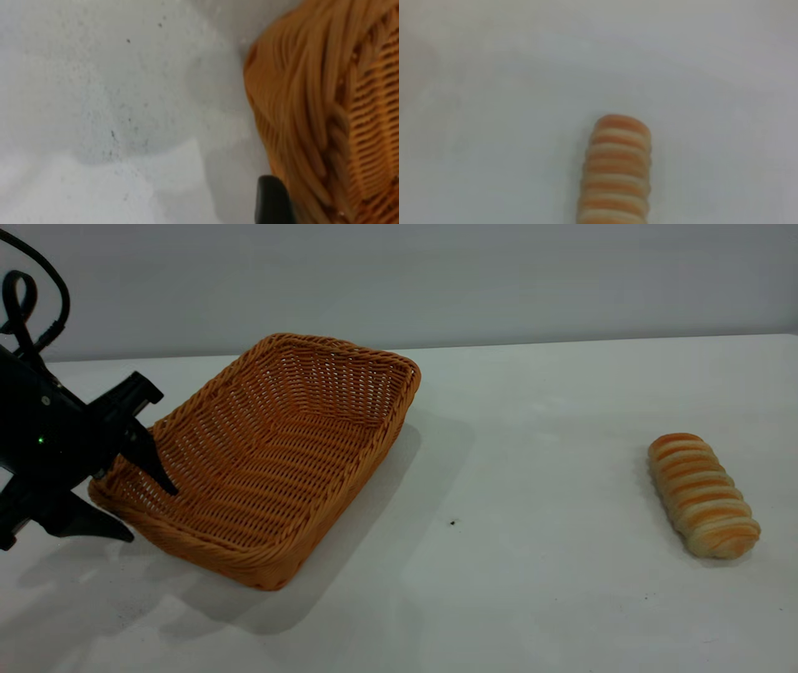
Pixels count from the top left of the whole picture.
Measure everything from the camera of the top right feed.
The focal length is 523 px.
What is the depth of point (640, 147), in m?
0.481
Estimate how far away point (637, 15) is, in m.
0.589
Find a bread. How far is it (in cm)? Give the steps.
Pixel: (616, 188)
Edges: (580, 188), (649, 193)
Span in the image = sqrt((649 - 580)^2 + (193 - 188)^2) = 69 px
Real span: about 6.1 cm
Depth = focal length * real span / span in the image = 523 * 6.1 / 69 = 46.2 cm
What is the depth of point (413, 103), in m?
0.535
